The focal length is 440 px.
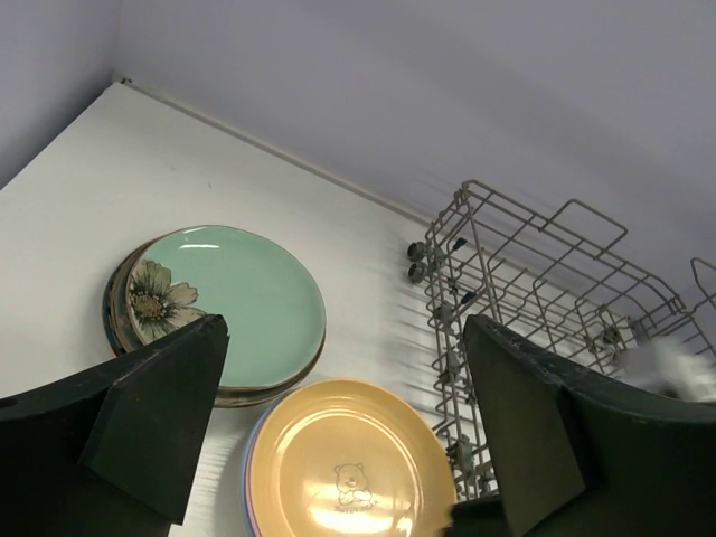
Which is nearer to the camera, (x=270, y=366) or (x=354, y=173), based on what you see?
(x=270, y=366)

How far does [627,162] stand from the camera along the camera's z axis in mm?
718

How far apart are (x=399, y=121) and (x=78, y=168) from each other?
1.460 ft

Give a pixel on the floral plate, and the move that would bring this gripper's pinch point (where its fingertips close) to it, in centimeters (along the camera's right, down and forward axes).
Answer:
(151, 297), offset (-19.1, 0.4, 25.9)

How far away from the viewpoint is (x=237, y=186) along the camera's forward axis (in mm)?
611

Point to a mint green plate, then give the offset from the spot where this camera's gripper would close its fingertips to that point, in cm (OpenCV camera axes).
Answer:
[241,291], offset (-12.2, 0.1, 31.6)

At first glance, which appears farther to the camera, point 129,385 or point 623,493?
point 129,385

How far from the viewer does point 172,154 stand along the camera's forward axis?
1.922 ft

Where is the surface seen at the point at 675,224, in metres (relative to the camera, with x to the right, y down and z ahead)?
(0.578, -0.093, 0.797)

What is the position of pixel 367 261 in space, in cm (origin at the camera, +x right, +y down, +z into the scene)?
(0.9, -2.0, 65.2)

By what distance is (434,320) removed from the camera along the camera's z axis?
2.039ft

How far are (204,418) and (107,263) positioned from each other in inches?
15.23

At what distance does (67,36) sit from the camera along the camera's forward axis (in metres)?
0.497

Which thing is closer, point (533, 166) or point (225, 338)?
point (225, 338)

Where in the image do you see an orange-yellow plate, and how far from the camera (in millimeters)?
[347, 459], 435 millimeters

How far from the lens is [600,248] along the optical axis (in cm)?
77.2

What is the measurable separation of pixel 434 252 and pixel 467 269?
0.402ft

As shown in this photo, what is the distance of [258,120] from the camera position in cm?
69.4

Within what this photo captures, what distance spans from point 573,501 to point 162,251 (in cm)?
43.8

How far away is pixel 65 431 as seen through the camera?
0.226 ft
